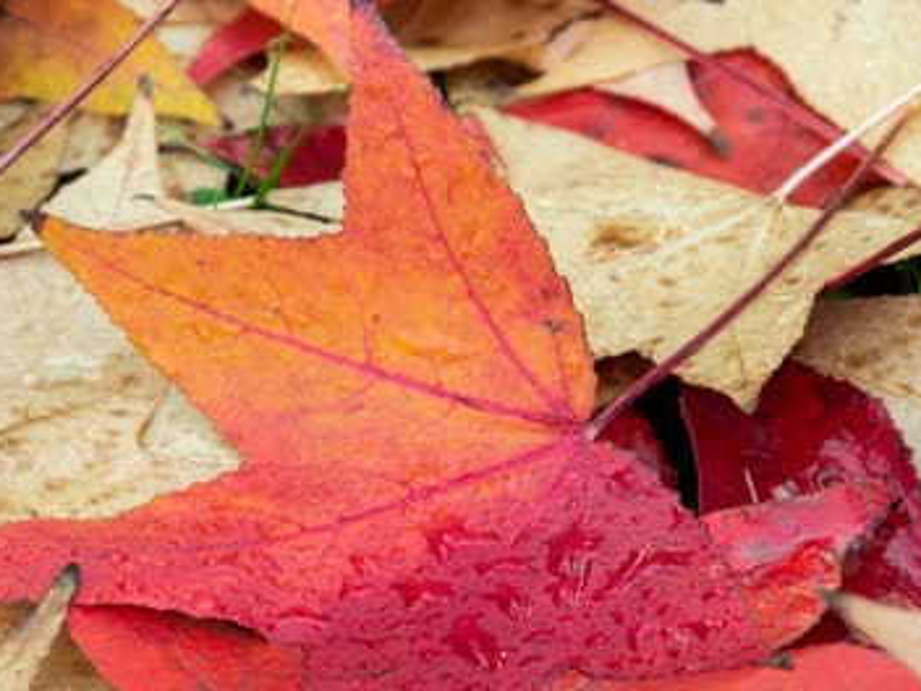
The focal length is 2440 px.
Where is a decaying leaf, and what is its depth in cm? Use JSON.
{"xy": [673, 252], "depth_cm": 34.7}
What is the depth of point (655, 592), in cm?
29.5
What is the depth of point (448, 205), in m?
0.312
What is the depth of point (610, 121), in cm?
40.5
